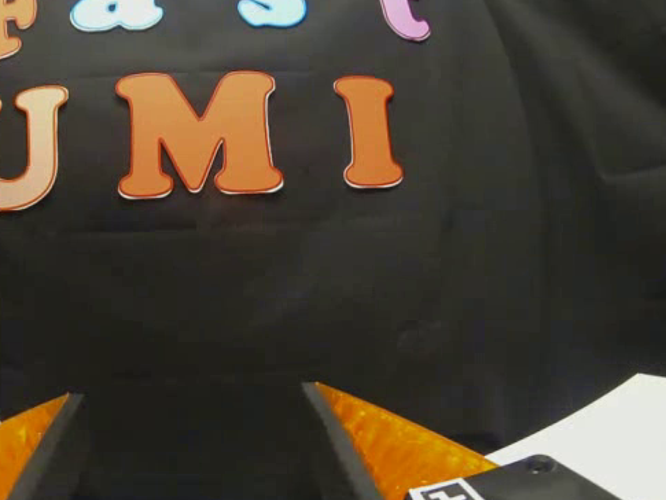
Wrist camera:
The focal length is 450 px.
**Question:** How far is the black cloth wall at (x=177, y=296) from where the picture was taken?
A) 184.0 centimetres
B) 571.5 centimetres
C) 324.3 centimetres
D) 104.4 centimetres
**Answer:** D)

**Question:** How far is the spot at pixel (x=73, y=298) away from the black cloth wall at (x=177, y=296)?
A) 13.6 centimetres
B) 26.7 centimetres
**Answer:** B)

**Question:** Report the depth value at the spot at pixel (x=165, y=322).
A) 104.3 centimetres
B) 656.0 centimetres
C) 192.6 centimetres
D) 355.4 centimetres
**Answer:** A)

